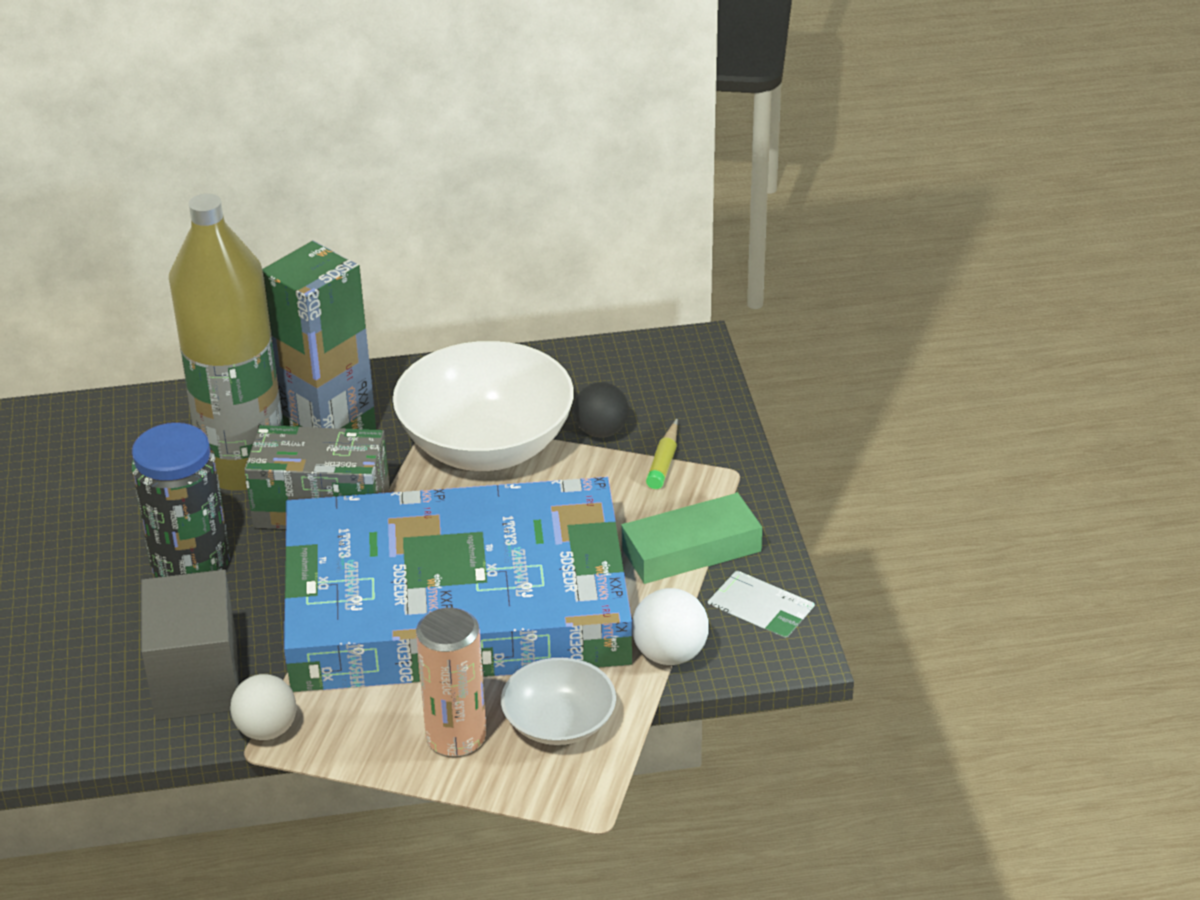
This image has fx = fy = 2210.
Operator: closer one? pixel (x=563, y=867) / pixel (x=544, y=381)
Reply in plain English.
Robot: Measured from the camera, the closer of pixel (x=563, y=867) and pixel (x=544, y=381) is pixel (x=544, y=381).
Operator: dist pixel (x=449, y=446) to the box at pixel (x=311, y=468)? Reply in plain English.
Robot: The distance separating pixel (x=449, y=446) and the box at pixel (x=311, y=468) is roughly 0.14 m.
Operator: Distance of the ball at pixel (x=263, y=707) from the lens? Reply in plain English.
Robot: Measured from the camera, the ball at pixel (x=263, y=707) is 1.90 m away.
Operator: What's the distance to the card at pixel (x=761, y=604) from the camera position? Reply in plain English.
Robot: The scene depth at the card at pixel (x=761, y=604) is 2.06 m.
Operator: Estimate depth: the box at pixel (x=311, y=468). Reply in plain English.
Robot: Judging by eye, the box at pixel (x=311, y=468) is 2.11 m from the camera.
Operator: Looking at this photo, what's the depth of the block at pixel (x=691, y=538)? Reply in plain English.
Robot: Looking through the camera, the block at pixel (x=691, y=538) is about 2.09 m away.
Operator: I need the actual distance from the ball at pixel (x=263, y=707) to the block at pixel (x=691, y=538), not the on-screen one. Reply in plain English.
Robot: In the real scene, the ball at pixel (x=263, y=707) and the block at pixel (x=691, y=538) are separated by 0.44 m, point to point.
